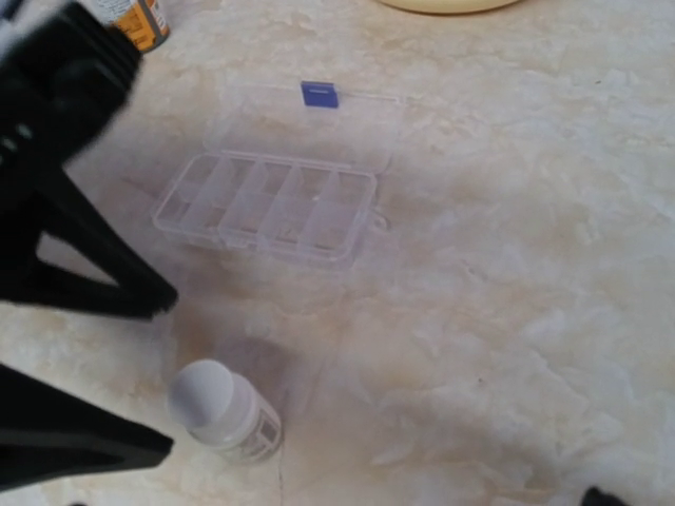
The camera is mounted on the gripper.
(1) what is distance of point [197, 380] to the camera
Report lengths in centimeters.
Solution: Approx. 20.8 centimeters.
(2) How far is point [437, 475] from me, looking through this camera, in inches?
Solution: Approx. 8.8 inches.
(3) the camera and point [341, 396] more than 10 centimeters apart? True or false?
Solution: True.
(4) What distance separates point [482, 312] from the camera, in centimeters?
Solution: Approx. 26.4 centimeters.
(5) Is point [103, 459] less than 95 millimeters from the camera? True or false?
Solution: False.
